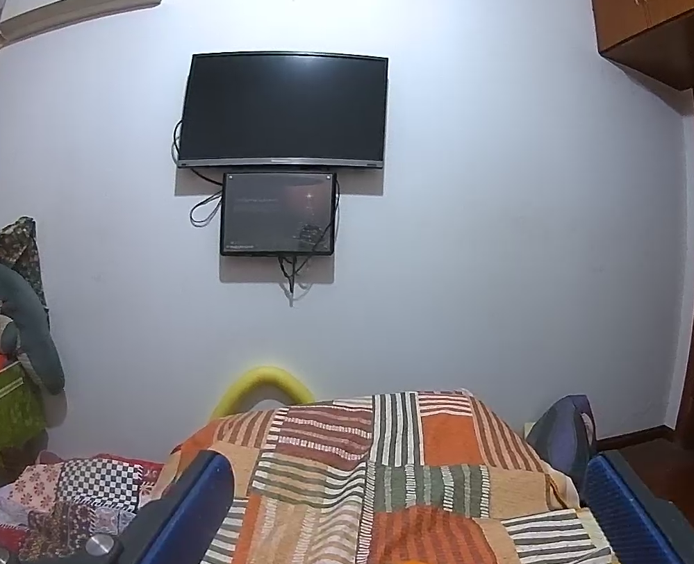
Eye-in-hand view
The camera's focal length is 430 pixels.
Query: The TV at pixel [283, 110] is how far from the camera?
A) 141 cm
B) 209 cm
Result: A) 141 cm
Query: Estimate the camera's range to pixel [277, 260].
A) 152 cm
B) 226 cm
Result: A) 152 cm
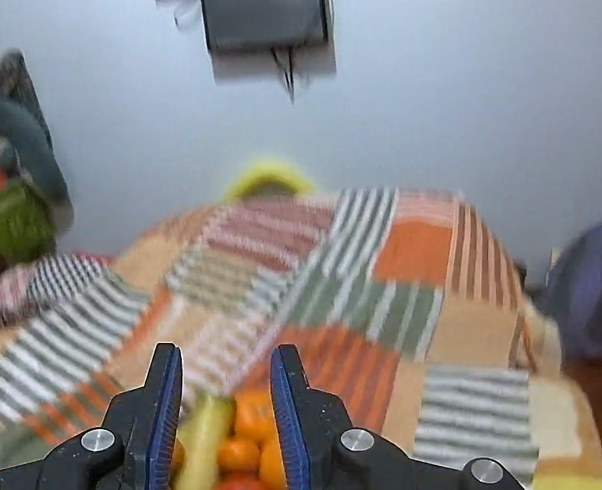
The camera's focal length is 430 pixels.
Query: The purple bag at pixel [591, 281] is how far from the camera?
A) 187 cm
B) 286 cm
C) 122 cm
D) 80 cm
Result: C) 122 cm
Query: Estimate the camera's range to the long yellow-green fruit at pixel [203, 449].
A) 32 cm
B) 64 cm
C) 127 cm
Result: A) 32 cm
